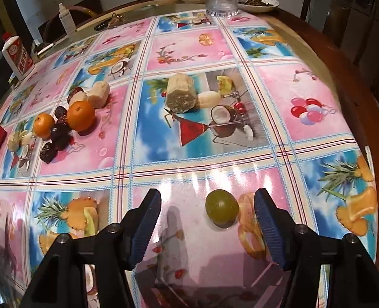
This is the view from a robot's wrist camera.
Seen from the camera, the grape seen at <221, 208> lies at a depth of 12.2 centimetres.
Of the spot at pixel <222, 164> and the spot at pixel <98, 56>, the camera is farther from the spot at pixel <98, 56>.
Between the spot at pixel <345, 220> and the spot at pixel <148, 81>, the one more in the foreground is the spot at pixel <345, 220>.
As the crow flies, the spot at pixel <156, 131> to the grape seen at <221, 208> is 10.2 centimetres.
